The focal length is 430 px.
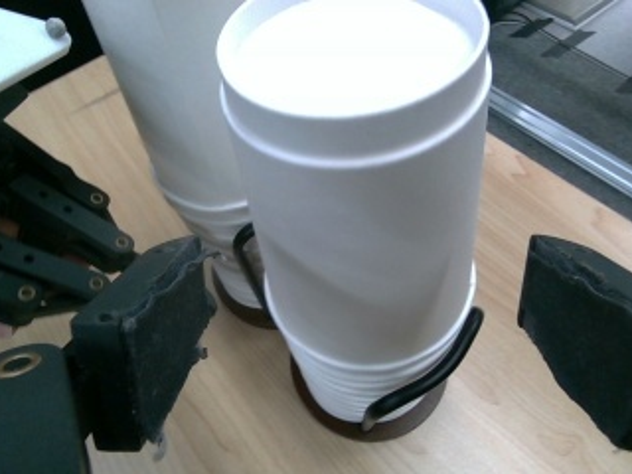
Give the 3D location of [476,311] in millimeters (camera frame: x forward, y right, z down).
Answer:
(185, 70, 32)

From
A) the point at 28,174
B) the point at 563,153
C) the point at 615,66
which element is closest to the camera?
the point at 28,174

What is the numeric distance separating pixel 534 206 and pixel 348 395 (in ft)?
0.833

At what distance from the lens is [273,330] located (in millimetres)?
321

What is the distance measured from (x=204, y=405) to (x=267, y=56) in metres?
0.260

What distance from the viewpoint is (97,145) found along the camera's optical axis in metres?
0.450

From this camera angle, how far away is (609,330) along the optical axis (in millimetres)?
69

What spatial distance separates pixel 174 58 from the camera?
153 millimetres

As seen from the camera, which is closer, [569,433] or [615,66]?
[569,433]

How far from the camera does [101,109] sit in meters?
0.480

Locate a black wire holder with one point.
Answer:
[425, 380]

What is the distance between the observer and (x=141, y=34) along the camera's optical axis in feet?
0.486

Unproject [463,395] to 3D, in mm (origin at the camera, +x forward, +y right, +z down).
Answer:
(282, 98, 106)

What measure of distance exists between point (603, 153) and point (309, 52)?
1370 mm

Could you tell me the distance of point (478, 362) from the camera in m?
0.292

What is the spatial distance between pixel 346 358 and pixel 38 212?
12.9 cm

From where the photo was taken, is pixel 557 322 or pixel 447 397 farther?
pixel 447 397

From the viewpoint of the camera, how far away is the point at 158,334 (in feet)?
0.236
